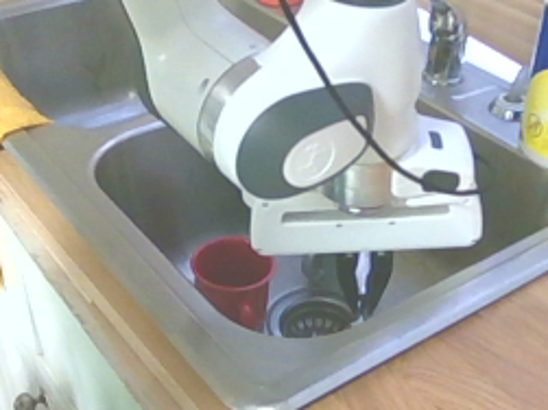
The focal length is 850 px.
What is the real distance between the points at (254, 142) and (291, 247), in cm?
20.8
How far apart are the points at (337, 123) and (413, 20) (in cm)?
9.3
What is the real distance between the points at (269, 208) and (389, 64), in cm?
18.0
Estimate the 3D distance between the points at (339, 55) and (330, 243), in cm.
21.6
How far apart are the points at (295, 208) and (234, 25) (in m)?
0.168
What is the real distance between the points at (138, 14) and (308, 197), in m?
0.210
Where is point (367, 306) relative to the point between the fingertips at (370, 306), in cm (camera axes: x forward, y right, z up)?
-1.6, -0.4, 0.2
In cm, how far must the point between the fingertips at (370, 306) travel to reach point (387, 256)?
8.2
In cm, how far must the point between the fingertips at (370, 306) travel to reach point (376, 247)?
9.9
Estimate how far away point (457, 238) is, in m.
0.729
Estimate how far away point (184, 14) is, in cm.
60.4
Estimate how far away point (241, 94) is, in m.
0.563
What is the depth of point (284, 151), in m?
0.554
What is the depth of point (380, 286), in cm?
78.6
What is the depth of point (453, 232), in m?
0.724
